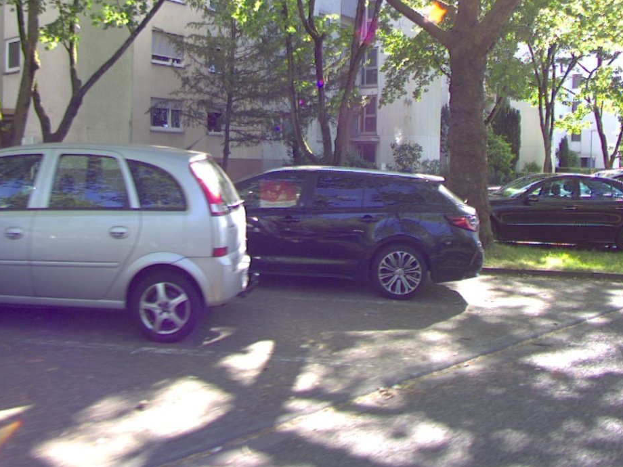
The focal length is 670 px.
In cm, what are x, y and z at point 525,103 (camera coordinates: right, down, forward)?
(1702, -1010, 5587)

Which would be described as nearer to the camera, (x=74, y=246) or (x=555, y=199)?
(x=74, y=246)

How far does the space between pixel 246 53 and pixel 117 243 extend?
23.4 metres

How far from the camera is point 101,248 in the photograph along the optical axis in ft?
17.9

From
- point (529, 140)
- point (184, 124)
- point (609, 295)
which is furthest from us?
point (529, 140)

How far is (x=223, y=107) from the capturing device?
31.1 metres

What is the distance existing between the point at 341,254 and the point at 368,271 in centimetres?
35

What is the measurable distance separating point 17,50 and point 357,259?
1894cm

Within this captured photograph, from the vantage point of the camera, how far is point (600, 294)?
8.79 meters

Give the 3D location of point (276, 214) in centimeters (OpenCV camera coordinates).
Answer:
(-42, -22, 790)

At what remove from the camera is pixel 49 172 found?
554 centimetres

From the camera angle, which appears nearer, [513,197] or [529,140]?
[513,197]

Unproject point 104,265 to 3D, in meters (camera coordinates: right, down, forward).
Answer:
(-1.73, 0.27, 5.49)

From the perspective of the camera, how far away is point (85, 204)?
613 cm

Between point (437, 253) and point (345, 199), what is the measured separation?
3.88 feet

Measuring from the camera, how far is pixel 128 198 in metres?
5.53

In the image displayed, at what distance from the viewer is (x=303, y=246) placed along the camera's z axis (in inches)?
310

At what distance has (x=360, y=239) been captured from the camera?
26.1 ft

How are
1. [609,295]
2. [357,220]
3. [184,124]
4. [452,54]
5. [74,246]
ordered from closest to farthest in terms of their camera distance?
1. [74,246]
2. [357,220]
3. [609,295]
4. [452,54]
5. [184,124]

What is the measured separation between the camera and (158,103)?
25.3m

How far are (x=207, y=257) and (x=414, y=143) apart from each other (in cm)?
3398

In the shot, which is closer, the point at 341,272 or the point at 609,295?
the point at 341,272

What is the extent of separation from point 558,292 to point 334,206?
305cm
